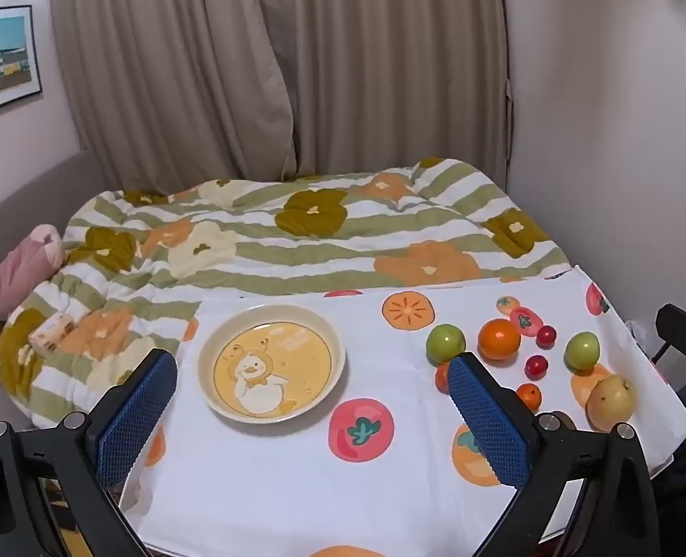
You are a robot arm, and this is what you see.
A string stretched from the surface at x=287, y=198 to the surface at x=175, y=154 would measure 679 mm.
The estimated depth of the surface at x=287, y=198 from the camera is 1176 mm.
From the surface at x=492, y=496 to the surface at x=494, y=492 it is 5 mm.
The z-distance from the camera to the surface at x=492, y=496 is 254 mm.
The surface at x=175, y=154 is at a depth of 1317 mm.
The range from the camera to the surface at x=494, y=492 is 256 mm.
